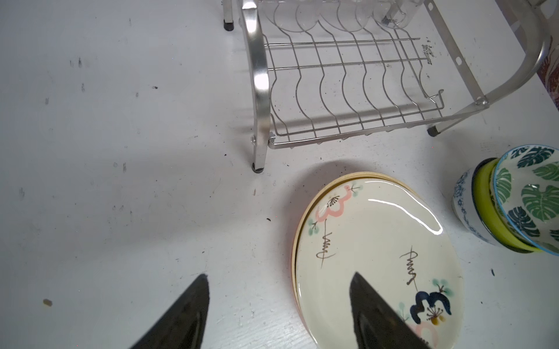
Question: Horizontally speaking, does the cream floral ceramic plate at (371, 230) need to move left or right to be in the middle of the image?
Answer: Left

Question: The dish rack at (330, 90) won't move. To reach it, does the cream floral ceramic plate at (371, 230) go up or down in the image?
Answer: Up

Question: Relative to the gripper, is the dish rack at (330, 90) on the right or the left in this photo?
Answer: Right

